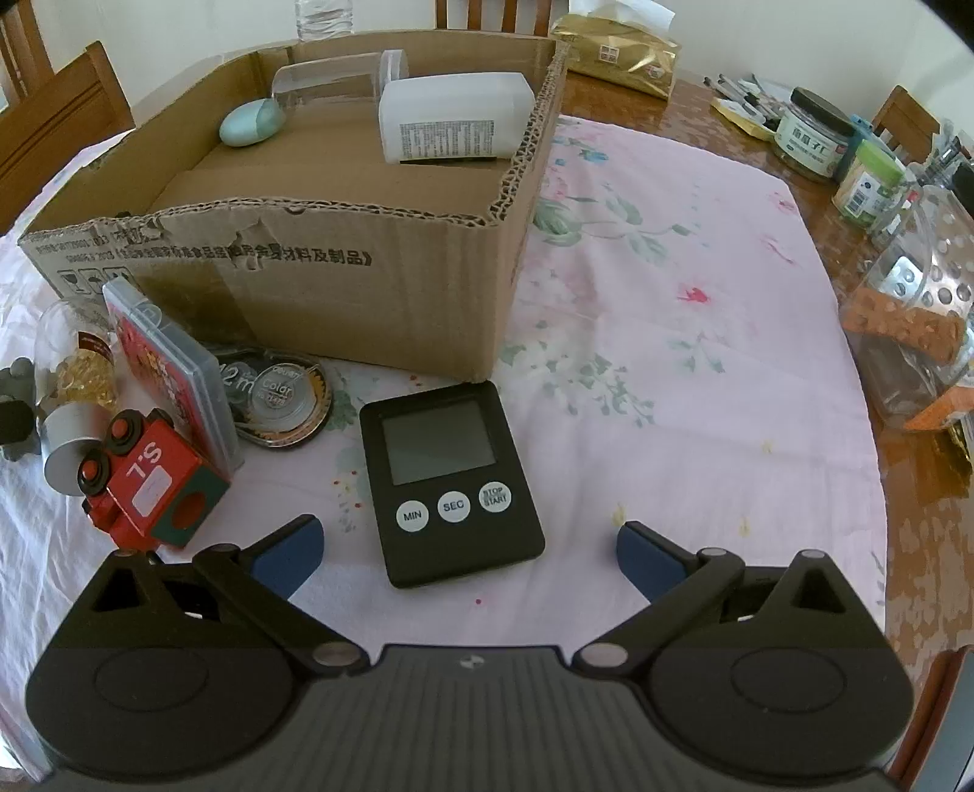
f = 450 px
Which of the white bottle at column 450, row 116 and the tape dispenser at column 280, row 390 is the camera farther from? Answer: The white bottle is further.
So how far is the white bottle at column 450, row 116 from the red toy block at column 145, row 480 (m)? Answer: Roughly 0.219m in a straight line.
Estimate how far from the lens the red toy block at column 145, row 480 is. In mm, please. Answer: Estimated at 126mm.
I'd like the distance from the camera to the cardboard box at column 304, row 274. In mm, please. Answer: I'd say 130mm.
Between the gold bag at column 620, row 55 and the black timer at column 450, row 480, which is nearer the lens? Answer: The black timer, I think.
